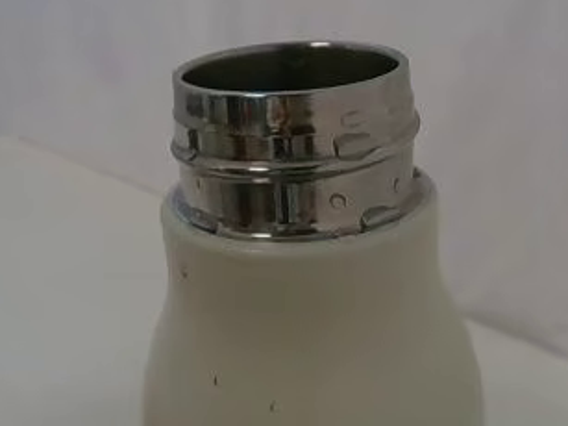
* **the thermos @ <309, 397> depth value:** 4.7 inches
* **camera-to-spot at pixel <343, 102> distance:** 4.4 inches
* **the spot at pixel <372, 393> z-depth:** 4.7 inches
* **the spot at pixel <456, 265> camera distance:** 19.9 inches
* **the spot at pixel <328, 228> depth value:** 4.5 inches
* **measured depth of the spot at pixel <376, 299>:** 4.6 inches
